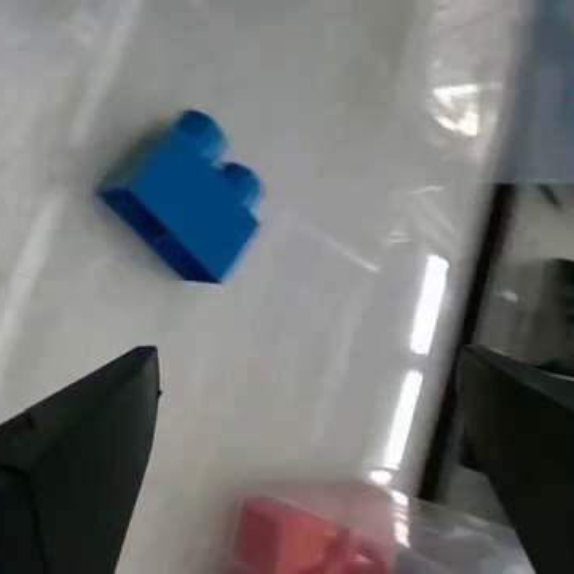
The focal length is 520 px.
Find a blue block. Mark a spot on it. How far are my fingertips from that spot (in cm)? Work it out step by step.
Where the fingertips would meet: at (309, 377), depth ≈ 10.9 cm
Blue block: at (184, 216), depth ≈ 22.6 cm
Ahead = object depth - fingertip depth = 22.6 - 10.9 = 11.7 cm
Right of the fingertips ≈ -4.3 cm
Down from the fingertips ≈ -5.0 cm
Distance = sqrt(ahead^2 + right^2 + down^2) = sqrt(11.7^2 + (-4.3)^2 + (-5.0)^2) = 13.4 cm
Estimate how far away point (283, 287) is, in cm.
31.2
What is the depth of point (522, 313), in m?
2.517
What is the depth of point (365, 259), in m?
0.362
